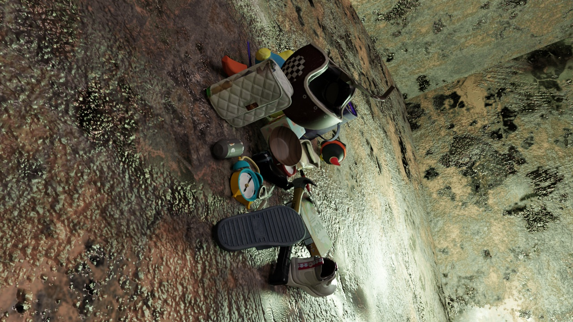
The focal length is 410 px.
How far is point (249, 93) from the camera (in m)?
1.003
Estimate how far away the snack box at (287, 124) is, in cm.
124.6
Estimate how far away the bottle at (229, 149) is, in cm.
101.9
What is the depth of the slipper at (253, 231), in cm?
98.6
